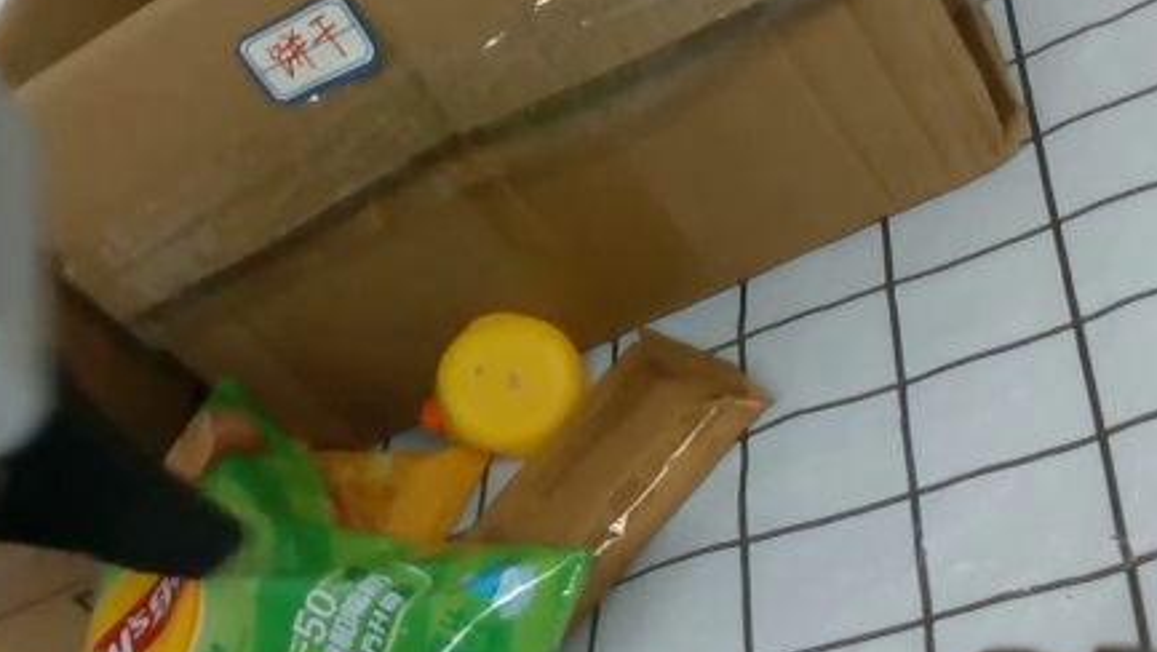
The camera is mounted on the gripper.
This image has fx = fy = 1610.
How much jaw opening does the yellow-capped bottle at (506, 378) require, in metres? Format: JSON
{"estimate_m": 0.051}
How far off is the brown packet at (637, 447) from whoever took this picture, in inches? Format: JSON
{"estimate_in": 18.9}
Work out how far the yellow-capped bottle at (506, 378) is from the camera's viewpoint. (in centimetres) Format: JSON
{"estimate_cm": 52.0}
